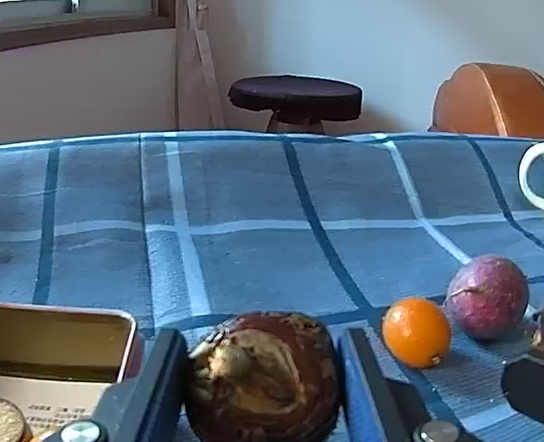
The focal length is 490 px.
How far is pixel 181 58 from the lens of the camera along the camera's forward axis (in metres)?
2.322

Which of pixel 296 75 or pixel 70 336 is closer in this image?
pixel 70 336

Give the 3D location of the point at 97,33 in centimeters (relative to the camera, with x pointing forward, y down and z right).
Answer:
(167.6, -72.1, -66.7)

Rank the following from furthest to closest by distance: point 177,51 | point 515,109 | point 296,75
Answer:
1. point 296,75
2. point 177,51
3. point 515,109

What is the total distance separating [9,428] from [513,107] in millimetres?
1397

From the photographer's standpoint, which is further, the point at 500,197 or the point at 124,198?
the point at 500,197

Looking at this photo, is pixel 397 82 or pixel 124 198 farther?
pixel 397 82

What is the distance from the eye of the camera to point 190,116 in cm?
243.4

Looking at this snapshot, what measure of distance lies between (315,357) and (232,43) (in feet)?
8.571

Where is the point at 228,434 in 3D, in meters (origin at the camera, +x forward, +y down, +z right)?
(0.099, 0.047, -0.009)

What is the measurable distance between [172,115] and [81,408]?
2327mm

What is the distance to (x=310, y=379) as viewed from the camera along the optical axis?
0.103 metres

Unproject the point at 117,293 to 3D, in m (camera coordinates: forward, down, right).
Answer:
(0.294, 0.046, -0.098)

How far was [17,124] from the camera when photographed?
1353 millimetres

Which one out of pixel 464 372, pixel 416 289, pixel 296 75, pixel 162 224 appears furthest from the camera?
pixel 296 75

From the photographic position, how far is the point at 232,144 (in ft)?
1.374

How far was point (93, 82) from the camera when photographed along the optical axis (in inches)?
67.77

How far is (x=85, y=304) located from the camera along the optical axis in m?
0.285

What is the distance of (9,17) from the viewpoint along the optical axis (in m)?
1.286

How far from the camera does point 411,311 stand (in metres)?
0.248

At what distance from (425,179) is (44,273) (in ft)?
1.102

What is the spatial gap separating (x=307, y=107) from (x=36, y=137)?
44.08 inches

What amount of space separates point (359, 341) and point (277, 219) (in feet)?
0.877
